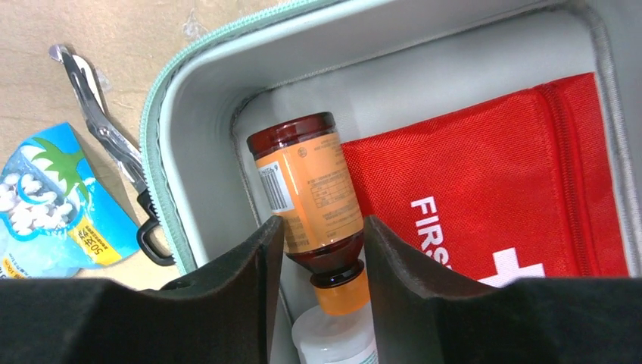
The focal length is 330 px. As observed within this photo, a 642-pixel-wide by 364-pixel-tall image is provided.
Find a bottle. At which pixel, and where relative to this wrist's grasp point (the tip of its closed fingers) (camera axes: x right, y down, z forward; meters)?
(306, 189), offset (-0.007, -0.014, -0.003)

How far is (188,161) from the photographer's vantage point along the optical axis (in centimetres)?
12.9

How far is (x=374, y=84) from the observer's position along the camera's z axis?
18.1cm

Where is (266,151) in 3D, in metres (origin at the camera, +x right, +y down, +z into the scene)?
(-0.027, -0.016, 0.147)

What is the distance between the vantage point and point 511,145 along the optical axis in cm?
16.8

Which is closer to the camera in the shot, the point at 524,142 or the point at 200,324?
the point at 200,324

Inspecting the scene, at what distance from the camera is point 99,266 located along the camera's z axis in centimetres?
20.5

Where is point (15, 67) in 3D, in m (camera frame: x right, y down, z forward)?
(-0.191, -0.073, 0.199)

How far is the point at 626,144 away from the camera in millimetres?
177

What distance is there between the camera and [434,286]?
0.071 metres

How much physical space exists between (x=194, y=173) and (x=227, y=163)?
4.1 centimetres

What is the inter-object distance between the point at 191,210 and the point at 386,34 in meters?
0.112

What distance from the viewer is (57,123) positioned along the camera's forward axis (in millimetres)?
203

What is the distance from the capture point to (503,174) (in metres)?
0.170

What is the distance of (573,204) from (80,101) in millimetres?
286

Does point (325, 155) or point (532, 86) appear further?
point (532, 86)

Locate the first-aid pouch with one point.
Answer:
(492, 174)

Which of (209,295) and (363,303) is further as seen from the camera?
(363,303)

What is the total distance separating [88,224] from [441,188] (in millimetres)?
205
